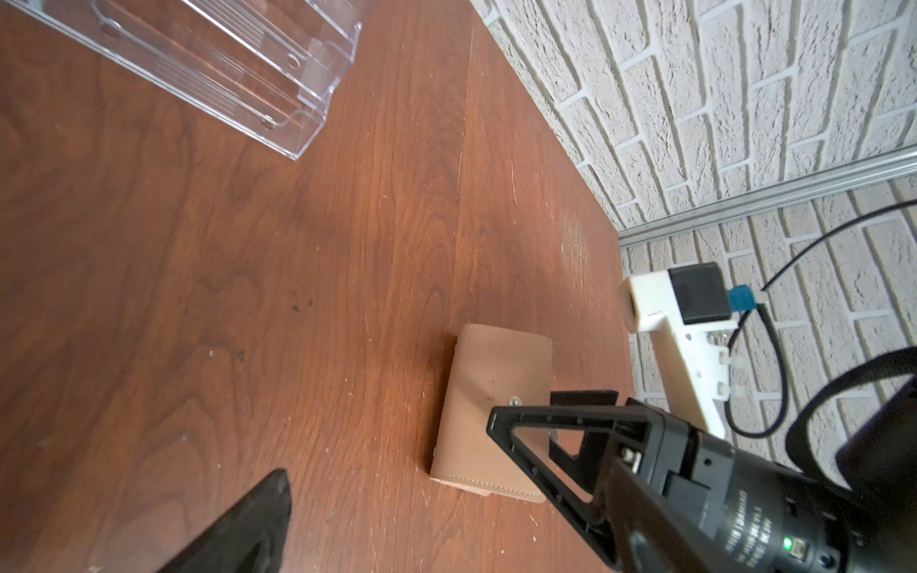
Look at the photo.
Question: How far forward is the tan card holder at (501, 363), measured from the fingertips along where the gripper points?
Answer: about 12.8 cm

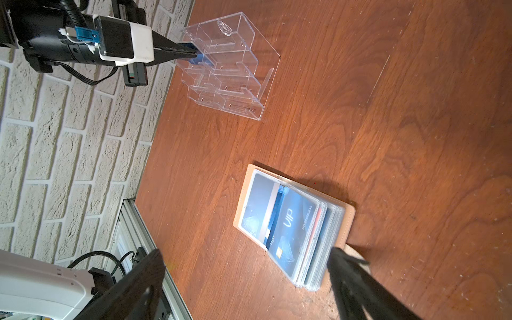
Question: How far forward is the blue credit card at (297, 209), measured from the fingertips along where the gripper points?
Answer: about 10.6 cm

